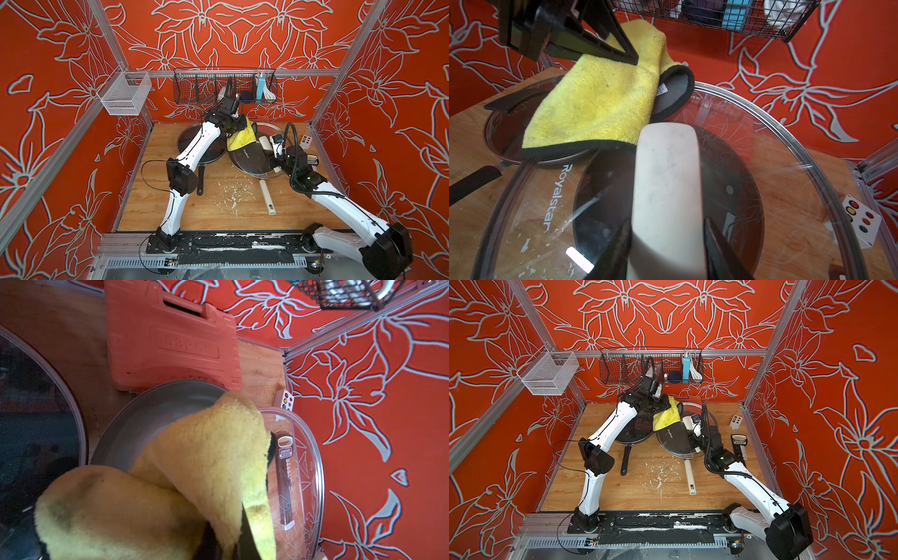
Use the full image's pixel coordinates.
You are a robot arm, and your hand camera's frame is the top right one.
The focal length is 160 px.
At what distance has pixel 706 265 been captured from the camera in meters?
0.074

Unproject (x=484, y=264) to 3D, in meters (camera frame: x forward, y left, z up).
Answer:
(0.118, 0.139, -0.090)

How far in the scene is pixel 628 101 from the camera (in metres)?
0.170

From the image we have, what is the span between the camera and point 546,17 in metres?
0.119

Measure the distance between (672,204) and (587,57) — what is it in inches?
6.16

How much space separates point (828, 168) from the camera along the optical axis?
422 mm

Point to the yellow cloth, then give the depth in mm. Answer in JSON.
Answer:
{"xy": [599, 103], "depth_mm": 160}

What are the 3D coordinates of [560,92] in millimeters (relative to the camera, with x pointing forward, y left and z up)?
(150, 104, 40)

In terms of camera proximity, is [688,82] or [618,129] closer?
[618,129]

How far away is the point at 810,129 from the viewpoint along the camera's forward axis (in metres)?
0.458

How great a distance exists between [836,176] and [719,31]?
0.465 meters

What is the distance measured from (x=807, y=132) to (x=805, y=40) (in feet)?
0.804

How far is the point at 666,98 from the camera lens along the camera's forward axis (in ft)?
0.704

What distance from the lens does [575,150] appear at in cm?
14.4

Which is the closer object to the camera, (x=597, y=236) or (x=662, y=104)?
(x=597, y=236)

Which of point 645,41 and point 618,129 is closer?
point 618,129

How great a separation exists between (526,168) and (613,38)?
0.159m

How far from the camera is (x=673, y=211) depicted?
8.2 cm
